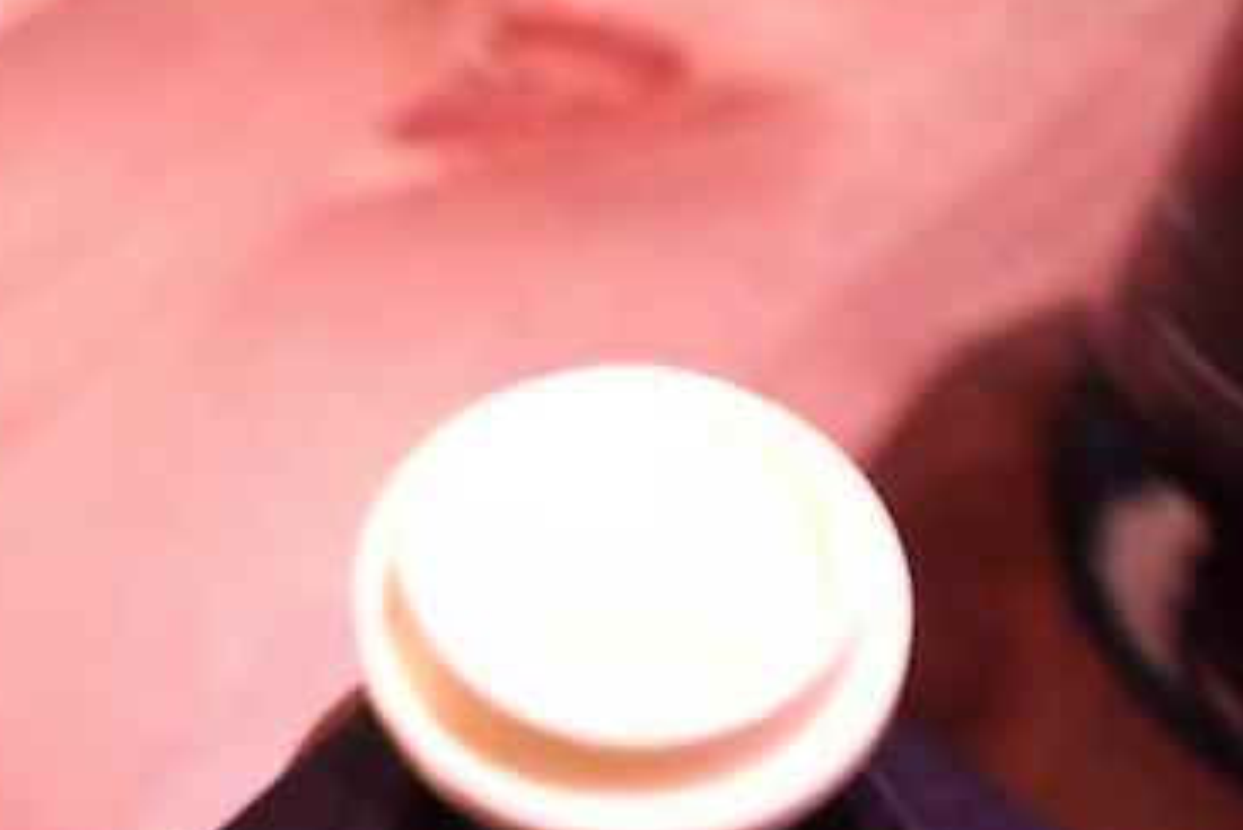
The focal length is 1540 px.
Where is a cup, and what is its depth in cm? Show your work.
Position in the image: (638, 601)
Edge pixels: (483, 400), (781, 828)
Span in pixels = √((781 − 483)² + (828 − 400)²) = 522 px
True span ≈ 3.2 cm
Distance = focal length × true span / span in pixels = 1540 × 3.2 / 522 = 9.4 cm
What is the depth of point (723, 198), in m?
0.171
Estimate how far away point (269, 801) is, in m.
0.103
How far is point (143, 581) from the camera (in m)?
0.137
